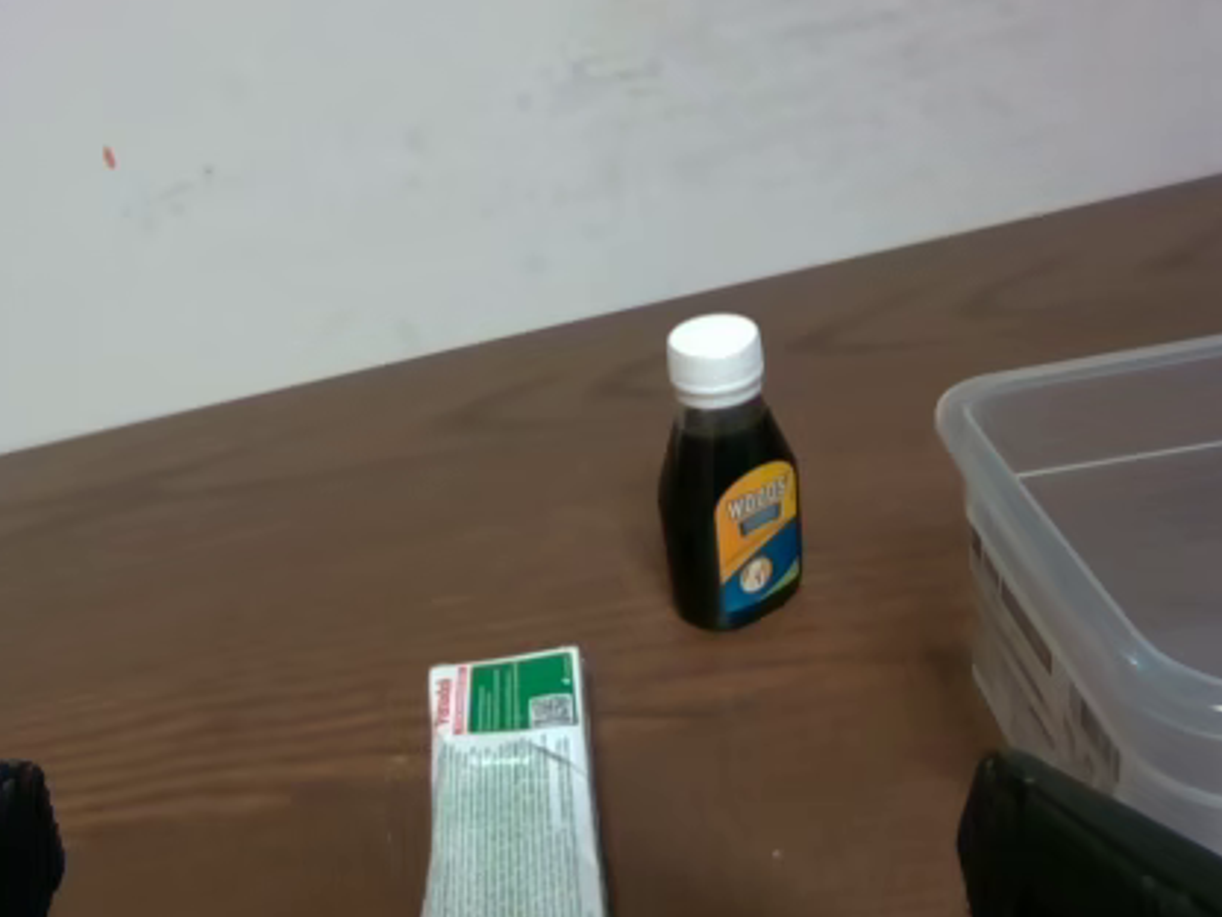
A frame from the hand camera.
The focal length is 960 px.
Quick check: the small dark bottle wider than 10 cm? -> no
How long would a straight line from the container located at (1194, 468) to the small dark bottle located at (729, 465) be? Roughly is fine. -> approximately 13 cm
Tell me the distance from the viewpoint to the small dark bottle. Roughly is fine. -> approximately 32 cm
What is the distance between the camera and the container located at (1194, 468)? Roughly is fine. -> approximately 28 cm
